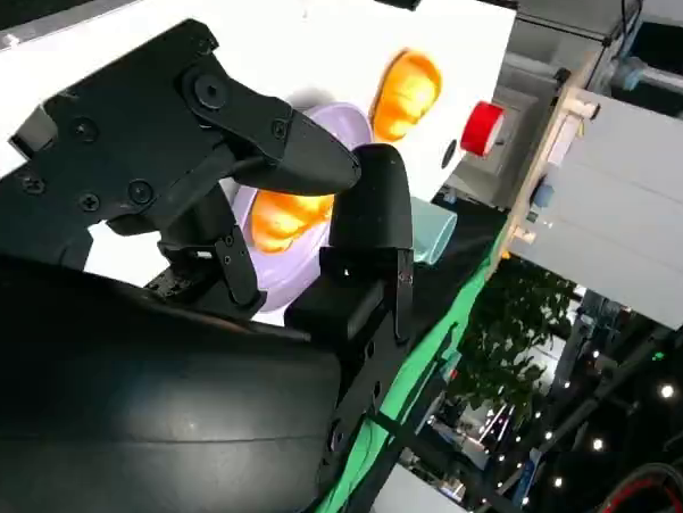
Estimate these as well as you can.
Question: Is it more than 0.5 m from the camera to the roll at column 281, row 218? Yes or no?
Answer: no

Question: Between the point at column 454, row 263 and the mug at column 430, row 234, which is further from where the shot was taken?
Answer: the point at column 454, row 263

Question: What's the straight distance from the roll at column 281, row 218 over to the mug at column 430, row 234?
Answer: 0.29 m

Question: Is the point at column 602, row 469 nearer to the point the photo was taken from than the plate at column 355, row 125? Yes or no?
Answer: no

Question: Distance between the plate at column 355, row 125 and the point at column 11, row 69 please
Answer: 0.27 m

